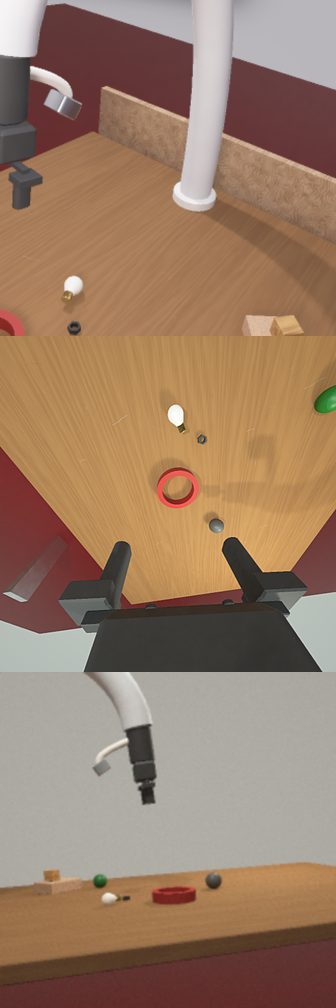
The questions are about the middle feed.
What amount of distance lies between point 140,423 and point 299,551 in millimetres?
741

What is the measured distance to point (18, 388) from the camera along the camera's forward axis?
0.202 m

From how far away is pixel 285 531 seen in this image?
0.443m

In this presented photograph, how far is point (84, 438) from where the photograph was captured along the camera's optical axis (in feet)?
0.810

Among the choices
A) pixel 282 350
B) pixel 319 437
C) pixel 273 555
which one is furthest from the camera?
pixel 273 555

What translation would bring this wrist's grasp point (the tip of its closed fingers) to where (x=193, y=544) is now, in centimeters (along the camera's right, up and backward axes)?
(8.3, -10.8, -34.1)

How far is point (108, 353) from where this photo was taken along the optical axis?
0.189 meters

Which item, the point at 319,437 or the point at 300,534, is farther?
the point at 300,534

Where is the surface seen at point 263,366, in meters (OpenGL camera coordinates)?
(0.158, 0.227, -0.208)

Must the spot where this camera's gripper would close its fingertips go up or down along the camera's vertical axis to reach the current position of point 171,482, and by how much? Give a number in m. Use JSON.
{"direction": "up", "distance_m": 0.090}

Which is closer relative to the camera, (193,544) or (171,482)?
(171,482)

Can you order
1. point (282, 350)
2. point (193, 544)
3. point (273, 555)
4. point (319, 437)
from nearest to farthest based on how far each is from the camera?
point (282, 350) < point (319, 437) < point (193, 544) < point (273, 555)

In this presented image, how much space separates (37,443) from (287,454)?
21.11 inches

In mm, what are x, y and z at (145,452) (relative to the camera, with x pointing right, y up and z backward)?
(-49, 111, -268)

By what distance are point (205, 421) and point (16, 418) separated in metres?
0.342

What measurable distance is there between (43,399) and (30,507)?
1.742 metres

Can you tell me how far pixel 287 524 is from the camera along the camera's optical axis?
0.423 metres

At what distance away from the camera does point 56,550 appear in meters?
1.548

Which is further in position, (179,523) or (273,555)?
(273,555)

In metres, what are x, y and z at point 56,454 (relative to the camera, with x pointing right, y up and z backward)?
(-0.230, 0.101, -0.259)

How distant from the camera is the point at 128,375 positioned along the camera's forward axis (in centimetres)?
20.3

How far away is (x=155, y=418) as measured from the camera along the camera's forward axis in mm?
236

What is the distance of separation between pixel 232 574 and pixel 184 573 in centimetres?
23.0

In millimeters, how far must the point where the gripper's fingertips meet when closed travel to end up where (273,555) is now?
623

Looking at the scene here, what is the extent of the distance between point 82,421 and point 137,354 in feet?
0.463

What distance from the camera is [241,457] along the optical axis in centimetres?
28.9
